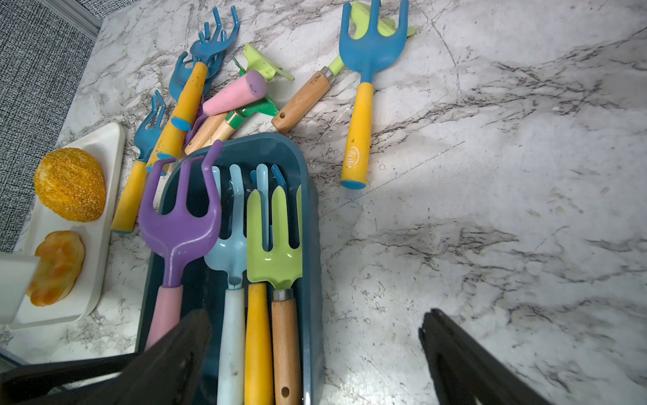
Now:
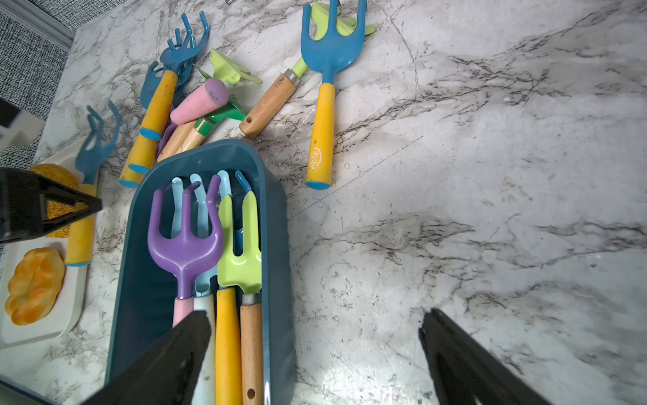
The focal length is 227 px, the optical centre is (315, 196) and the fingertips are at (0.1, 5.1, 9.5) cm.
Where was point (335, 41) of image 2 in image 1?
[376, 41]
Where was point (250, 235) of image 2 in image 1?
[279, 230]
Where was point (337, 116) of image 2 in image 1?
[374, 116]
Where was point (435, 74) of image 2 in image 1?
[478, 80]
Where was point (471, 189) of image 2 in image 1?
[515, 197]
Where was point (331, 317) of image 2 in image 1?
[362, 319]
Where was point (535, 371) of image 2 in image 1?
[584, 390]
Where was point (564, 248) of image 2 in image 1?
[618, 265]
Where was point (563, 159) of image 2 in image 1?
[617, 172]
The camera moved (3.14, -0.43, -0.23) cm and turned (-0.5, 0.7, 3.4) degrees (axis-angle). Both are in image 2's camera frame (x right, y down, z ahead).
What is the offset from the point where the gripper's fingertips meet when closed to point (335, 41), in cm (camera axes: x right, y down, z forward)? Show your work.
Match in image 1: (376, 41)
Lens distortion: small
With the camera's turn undone = (376, 41) rotated by (0.5, -0.7, -3.4) degrees = (364, 35)
Parallax in x = 364 - 335 = 29 px
Pixels from centre = 364 - 315 = 49 px
Depth = (focal length × move right - pixels from centre × move ahead) / parallax = (227 × 3.14 - 49 × (-0.23)) / 29 = (712.78 - (-11.27)) / 29 = 724.05 / 29 = 25.0 cm
Right of the camera ≈ 2.3 cm
Down from the camera ≈ -15.9 cm
From the fingertips = (right, down, depth) - fingertips = (2.3, -15.9, 25.0) - (0.1, 5.1, 9.5) = (2.2, -21.0, 15.5) cm
Between the fingers? no
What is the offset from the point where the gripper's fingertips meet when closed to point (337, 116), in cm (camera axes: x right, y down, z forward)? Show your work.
Match in image 1: (374, 116)
Lens distortion: small
With the camera's turn undone = (374, 116) rotated by (0.5, -0.7, -3.4) degrees = (366, 111)
Parallax in x = 366 - 337 = 29 px
Pixels from centre = 366 - 315 = 51 px
Depth = (focal length × move right - pixels from centre × move ahead) / parallax = (227 × 3.14 - 51 × (-0.23)) / 29 = (712.78 - (-11.73)) / 29 = 724.51 / 29 = 25.0 cm
Right of the camera ≈ 2.5 cm
Down from the camera ≈ -8.3 cm
From the fingertips = (right, down, depth) - fingertips = (2.5, -8.3, 25.0) - (0.1, 5.1, 9.5) = (2.4, -13.4, 15.5) cm
Between the fingers? no
